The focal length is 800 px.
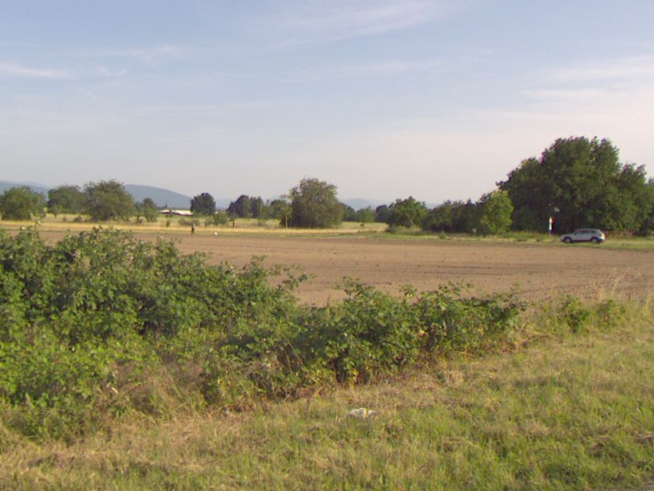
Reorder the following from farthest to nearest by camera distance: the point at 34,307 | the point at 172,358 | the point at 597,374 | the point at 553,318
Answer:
the point at 553,318, the point at 34,307, the point at 172,358, the point at 597,374

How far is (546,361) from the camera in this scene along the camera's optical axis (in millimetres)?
10054

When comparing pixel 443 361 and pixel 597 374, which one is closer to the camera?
pixel 597 374

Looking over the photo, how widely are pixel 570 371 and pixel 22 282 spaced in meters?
7.54

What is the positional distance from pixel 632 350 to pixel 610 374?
2.00 meters

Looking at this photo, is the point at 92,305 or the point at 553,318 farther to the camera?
the point at 553,318

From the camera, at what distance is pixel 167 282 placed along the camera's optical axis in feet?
43.6

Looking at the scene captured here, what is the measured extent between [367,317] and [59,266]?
19.8ft

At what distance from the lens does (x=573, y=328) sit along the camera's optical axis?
14696 millimetres

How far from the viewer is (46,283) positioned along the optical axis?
11.8 metres

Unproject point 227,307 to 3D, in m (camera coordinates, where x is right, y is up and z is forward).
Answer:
(-1.73, -1.03, 13.67)

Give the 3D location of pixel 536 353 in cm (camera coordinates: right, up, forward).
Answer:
(259, -132, 1090)

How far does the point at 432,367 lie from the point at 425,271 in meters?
23.7

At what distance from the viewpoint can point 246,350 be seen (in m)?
9.54

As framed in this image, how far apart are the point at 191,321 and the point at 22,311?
2626 millimetres

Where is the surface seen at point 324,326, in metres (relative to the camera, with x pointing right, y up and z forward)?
(-0.06, -0.92, 9.61)

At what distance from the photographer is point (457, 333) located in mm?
11211

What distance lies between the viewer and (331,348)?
9328mm

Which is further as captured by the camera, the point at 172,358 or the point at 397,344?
the point at 397,344

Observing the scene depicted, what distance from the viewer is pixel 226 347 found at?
8790mm

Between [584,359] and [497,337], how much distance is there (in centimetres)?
263

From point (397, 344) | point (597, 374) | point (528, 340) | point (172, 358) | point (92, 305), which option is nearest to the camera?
point (597, 374)

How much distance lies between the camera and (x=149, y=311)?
1230 centimetres
